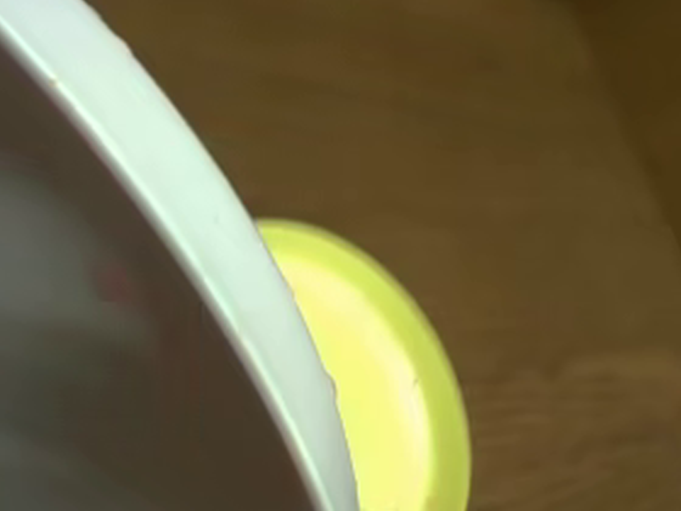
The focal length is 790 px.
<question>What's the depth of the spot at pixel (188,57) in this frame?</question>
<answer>approx. 445 millimetres</answer>
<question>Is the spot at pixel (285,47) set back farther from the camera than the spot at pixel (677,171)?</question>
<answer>no</answer>
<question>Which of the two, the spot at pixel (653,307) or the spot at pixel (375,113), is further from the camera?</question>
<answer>the spot at pixel (653,307)</answer>
